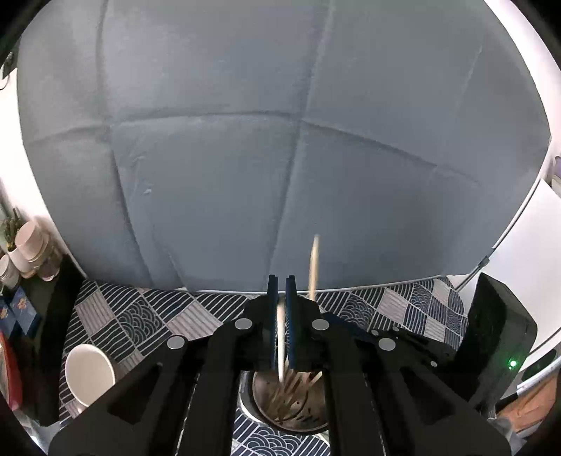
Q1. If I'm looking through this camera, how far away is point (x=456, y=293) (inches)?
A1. I'd estimate 19.2 inches.

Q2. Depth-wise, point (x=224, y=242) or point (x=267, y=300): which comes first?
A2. Point (x=267, y=300) is in front.

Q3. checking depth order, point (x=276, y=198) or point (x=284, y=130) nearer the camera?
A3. Point (x=284, y=130), it seems.

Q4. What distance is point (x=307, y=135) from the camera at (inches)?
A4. It's 8.0 inches away.

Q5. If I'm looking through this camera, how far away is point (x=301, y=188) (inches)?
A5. I'd say 9.7 inches.

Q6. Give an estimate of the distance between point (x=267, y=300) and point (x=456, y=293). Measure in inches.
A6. I get 27.8 inches.

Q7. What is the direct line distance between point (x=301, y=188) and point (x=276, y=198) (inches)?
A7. Around 1.2 inches.

